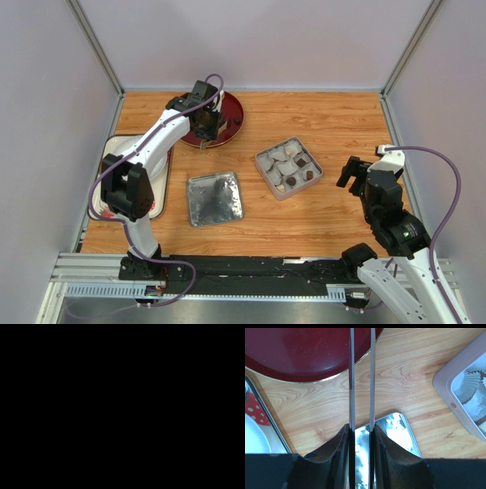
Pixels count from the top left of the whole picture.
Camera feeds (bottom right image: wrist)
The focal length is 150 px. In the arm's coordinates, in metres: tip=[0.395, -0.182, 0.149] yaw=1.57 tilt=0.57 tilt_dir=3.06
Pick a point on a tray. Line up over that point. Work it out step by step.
Tray: pixel (247, 403)
Spot straight below the gripper: (358, 397)
Gap right in the image ≈ -0.212 m
Gap up in the image ≈ -0.010 m
Image right, in the arm's axes = (cos(yaw), sin(yaw)) = (cos(1.57), sin(1.57)) = (0.001, 1.000)
Image up, in the arm's axes = (-sin(yaw), cos(yaw)) = (-1.000, 0.001)
Move = gap right × image right + gap up × image up = -0.212 × (0.001, 1.000) + (-0.010) × (-1.000, 0.001) = (0.010, -0.212) m
Goal = tip + move = (0.395, -0.182) + (0.010, -0.212) = (0.405, -0.394) m
Distance to move = √(0.010² + (-0.212)²) = 0.212 m
Lined up before the move (within 0.02 m)? 0.212 ≥ 0.02, so no
